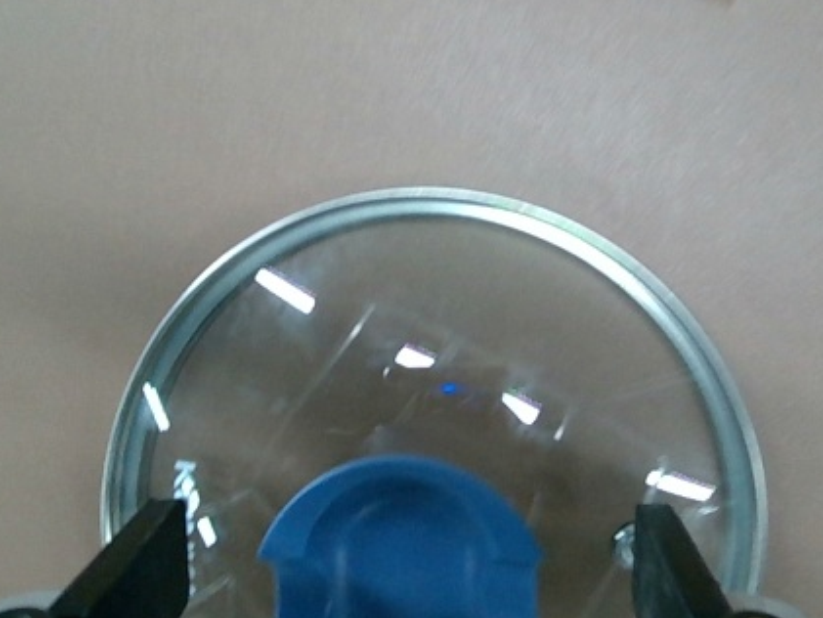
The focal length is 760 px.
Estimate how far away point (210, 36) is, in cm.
20.4
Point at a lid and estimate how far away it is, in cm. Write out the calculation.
Location: (462, 329)
Edges: (112, 441), (753, 441)
Span in the image = 753 - 112 = 641 px
Actual span ~ 17.0 cm
Distance = focal length * actual span / span in the image = 760 * 17.0 / 641 = 20.2 cm
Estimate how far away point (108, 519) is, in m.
0.203
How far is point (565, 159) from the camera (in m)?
0.198
